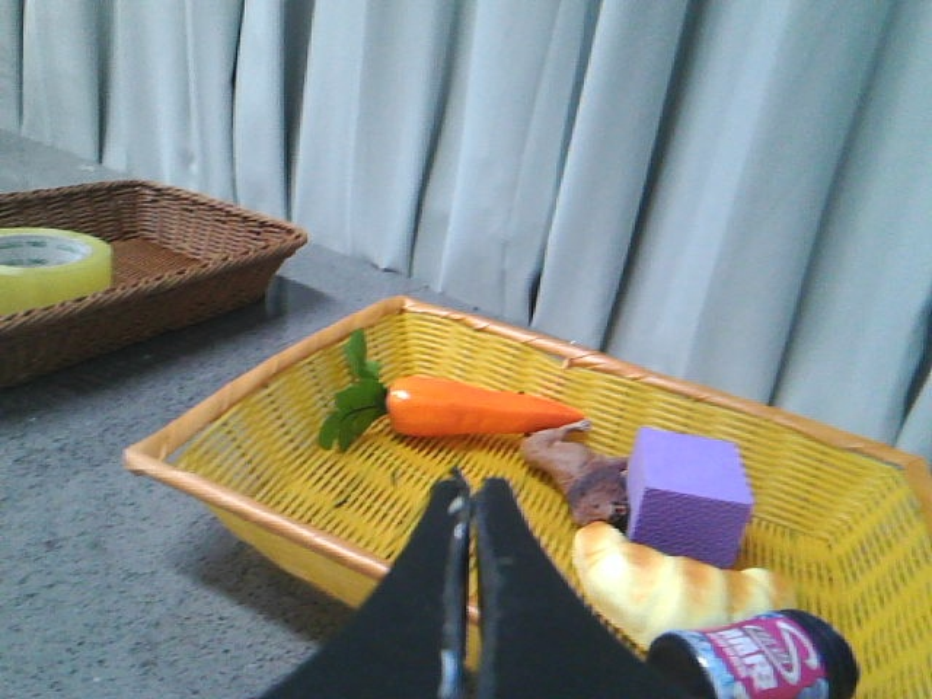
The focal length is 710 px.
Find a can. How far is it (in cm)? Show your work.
Pixel: (757, 658)
Edge pixels: (648, 654), (852, 654)
Size in pixels = 852 − 648 = 204 px
Physical size ≈ 8.8 cm
Distance from the camera = focal length × physical size ÷ size in pixels = 710 × 8.8 ÷ 204 = 30.6 cm
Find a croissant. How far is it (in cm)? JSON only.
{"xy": [664, 584], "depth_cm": 35.2}
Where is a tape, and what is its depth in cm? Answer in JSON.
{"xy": [45, 267], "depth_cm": 51.3}
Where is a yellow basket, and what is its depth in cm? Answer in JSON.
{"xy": [261, 380], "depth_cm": 42.4}
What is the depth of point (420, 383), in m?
0.49
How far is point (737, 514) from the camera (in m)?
0.39
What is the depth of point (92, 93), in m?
1.01
